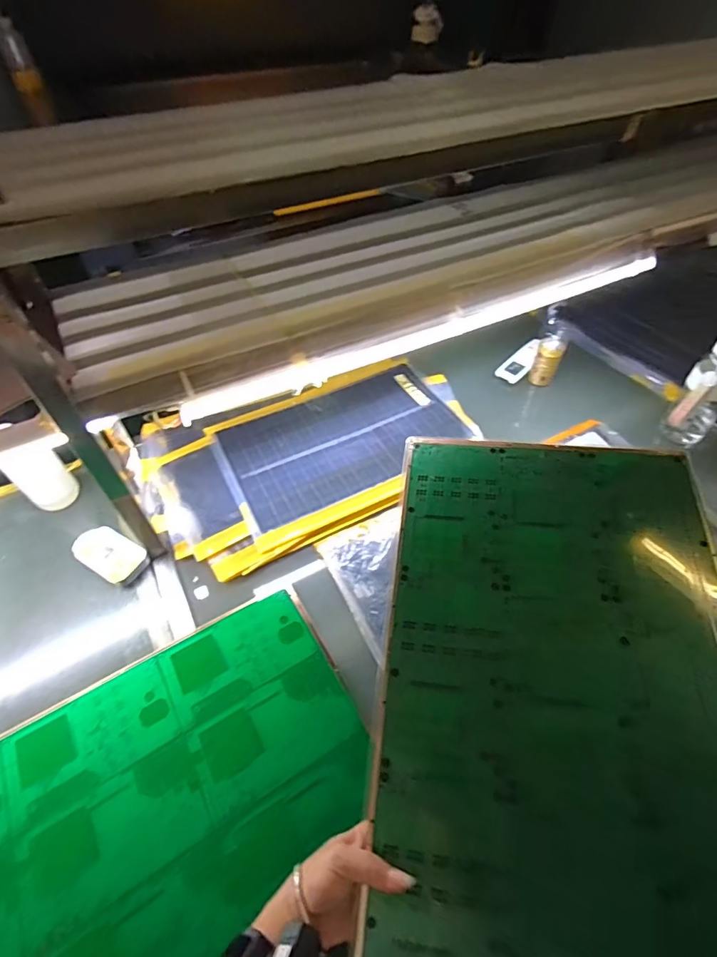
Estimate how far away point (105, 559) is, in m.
0.723
